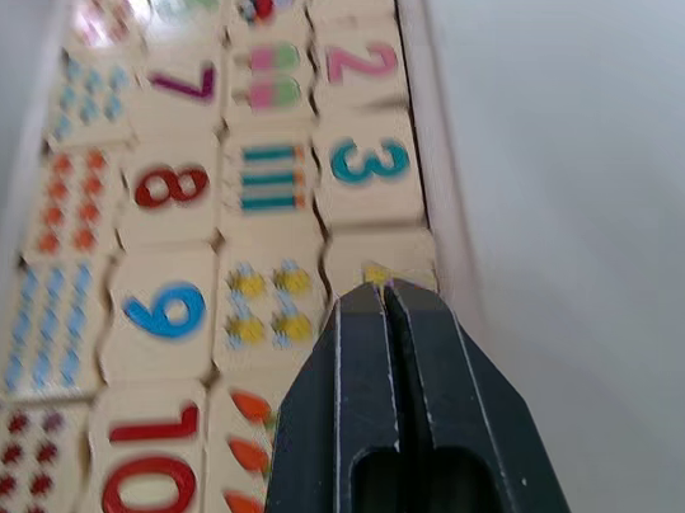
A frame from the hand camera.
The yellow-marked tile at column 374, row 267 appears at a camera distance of 125 mm.
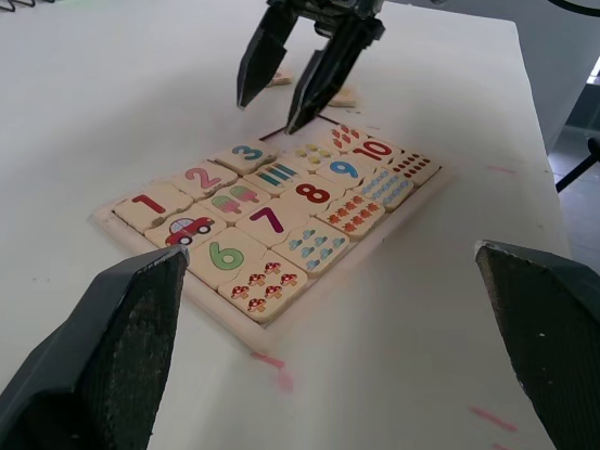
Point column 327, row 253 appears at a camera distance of 221 mm.
